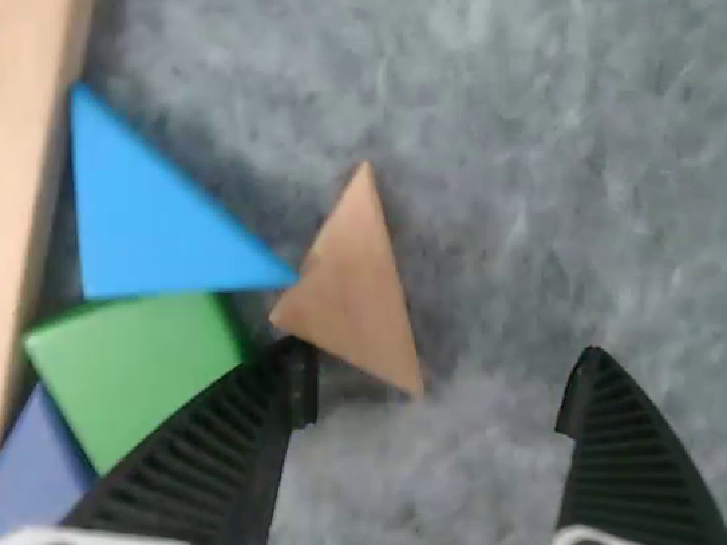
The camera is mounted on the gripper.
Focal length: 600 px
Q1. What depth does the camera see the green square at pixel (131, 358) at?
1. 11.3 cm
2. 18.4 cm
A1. 1

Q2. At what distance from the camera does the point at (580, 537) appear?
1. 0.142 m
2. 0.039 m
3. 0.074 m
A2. 3

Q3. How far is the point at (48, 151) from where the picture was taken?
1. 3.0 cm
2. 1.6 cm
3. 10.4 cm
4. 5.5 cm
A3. 3

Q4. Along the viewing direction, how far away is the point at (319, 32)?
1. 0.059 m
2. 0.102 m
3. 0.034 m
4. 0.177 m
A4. 2

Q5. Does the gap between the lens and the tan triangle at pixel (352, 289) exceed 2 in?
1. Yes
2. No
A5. 1

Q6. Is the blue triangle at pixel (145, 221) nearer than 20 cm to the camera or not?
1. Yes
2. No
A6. 1

